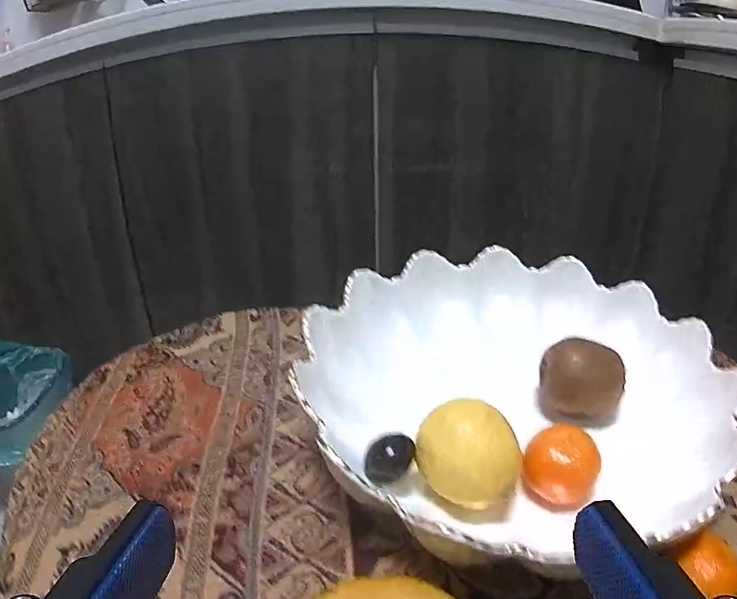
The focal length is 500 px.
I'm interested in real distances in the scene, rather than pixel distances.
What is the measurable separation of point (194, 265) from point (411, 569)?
0.660m

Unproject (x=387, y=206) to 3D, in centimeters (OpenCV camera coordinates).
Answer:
(2.8, -14.0, 74.8)

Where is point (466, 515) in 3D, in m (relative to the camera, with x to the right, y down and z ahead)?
(0.053, 0.114, 0.247)

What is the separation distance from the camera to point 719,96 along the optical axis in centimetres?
50.2

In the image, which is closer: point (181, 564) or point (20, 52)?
point (181, 564)

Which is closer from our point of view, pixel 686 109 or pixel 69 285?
pixel 686 109

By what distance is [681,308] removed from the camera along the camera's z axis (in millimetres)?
642

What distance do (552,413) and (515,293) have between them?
0.114 m

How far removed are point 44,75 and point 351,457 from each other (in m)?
0.763

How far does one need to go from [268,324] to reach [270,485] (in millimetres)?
188

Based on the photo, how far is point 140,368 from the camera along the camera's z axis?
38.5 centimetres

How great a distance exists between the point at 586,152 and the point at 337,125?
0.376m

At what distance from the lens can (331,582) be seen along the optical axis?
8.74 inches

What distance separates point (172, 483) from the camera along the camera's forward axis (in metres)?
0.277

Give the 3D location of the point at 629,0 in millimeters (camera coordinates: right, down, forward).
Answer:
(616, -749, 944)

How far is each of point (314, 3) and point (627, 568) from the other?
69.2 centimetres

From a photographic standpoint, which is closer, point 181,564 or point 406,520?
point 406,520

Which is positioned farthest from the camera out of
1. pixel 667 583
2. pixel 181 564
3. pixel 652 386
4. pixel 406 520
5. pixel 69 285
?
pixel 69 285

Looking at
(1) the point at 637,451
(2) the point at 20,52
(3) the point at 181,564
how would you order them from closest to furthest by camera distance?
(3) the point at 181,564 → (1) the point at 637,451 → (2) the point at 20,52

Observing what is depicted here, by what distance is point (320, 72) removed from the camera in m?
0.653

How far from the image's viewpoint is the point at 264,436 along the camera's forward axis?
0.318 m

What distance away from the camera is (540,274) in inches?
15.75

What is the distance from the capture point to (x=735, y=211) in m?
0.503
